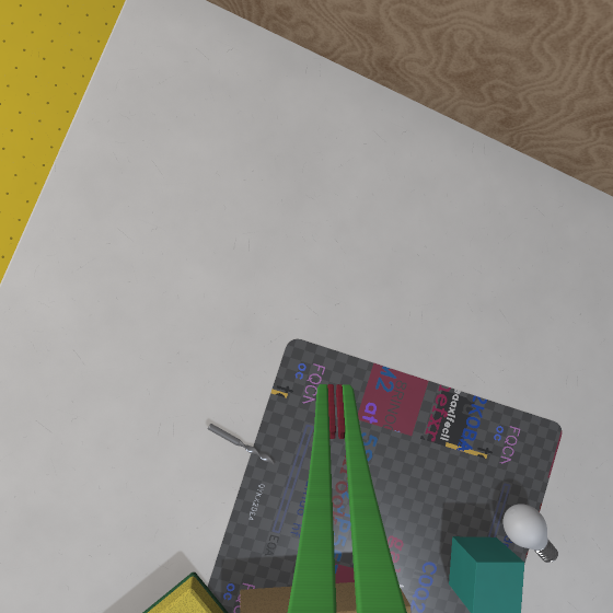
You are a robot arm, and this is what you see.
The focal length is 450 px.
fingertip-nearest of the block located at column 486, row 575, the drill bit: the drill bit
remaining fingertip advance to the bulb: 8.9 centimetres
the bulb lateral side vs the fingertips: right
